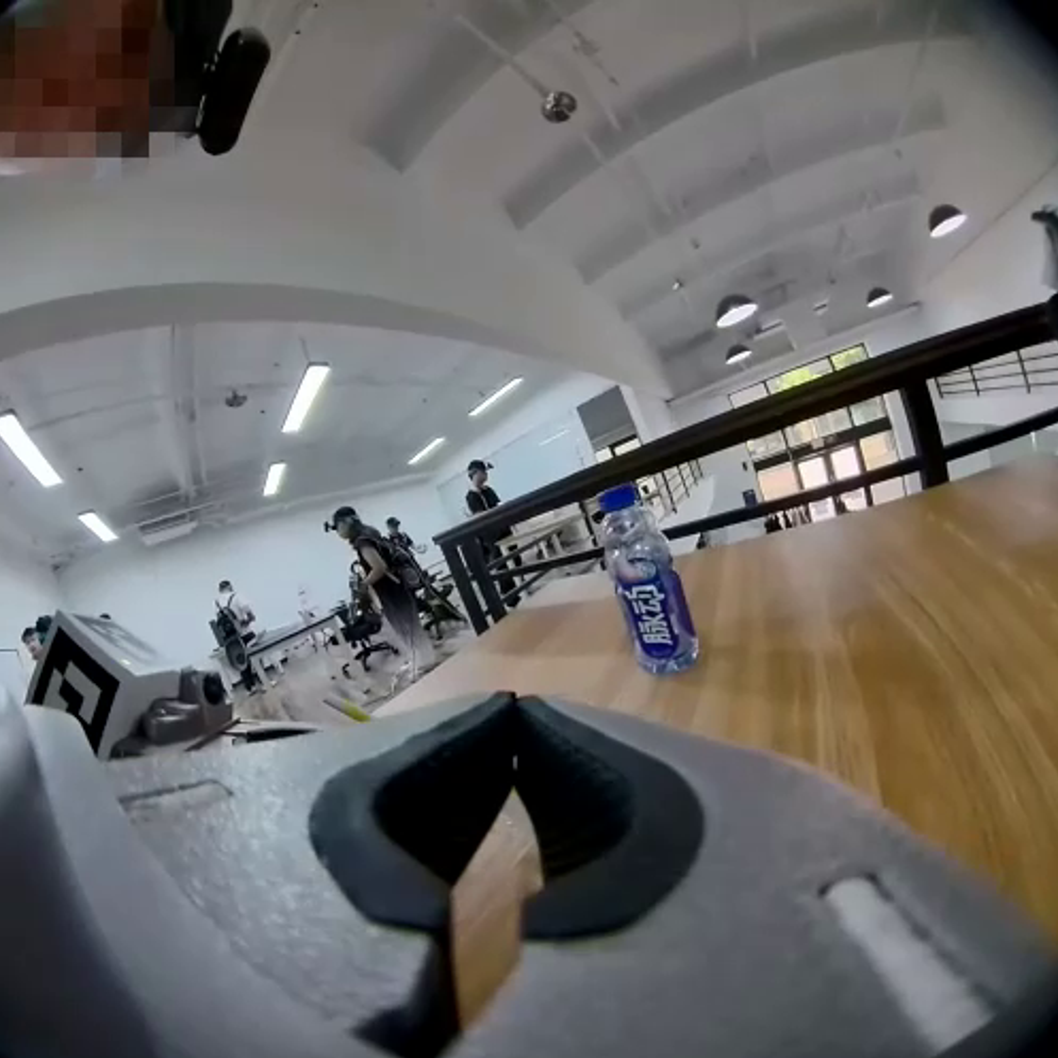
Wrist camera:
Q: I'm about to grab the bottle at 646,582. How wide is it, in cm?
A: Roughly 6.4 centimetres.
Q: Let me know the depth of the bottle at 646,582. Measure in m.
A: Roughly 0.298 metres.
